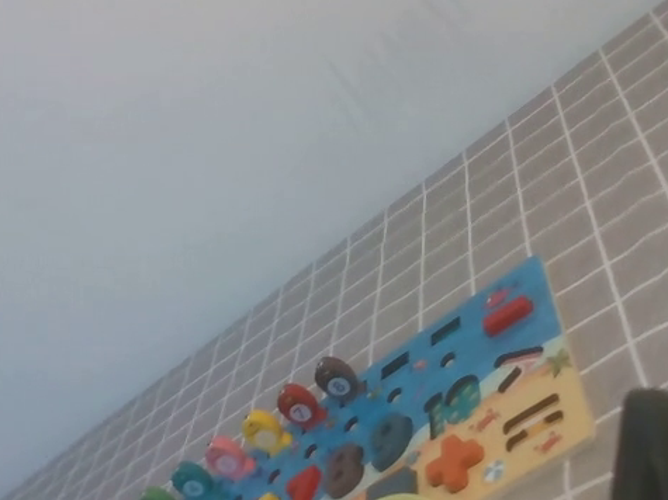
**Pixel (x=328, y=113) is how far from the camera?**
0.775 m.

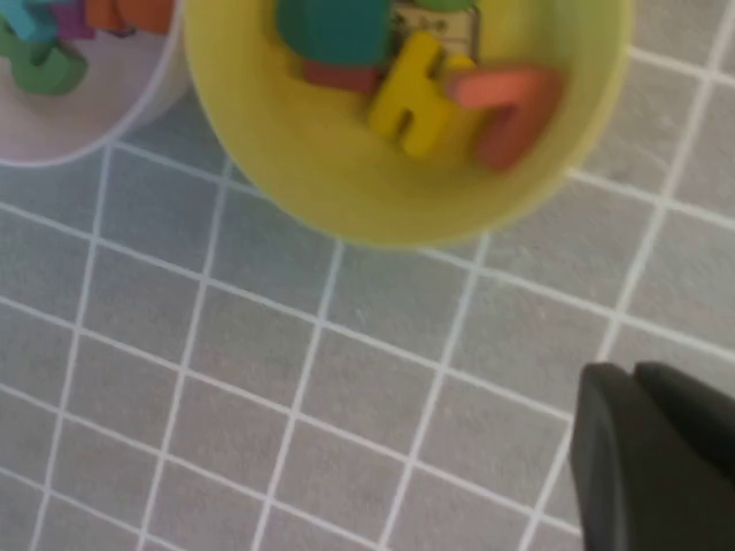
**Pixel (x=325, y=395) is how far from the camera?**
0.264 m.

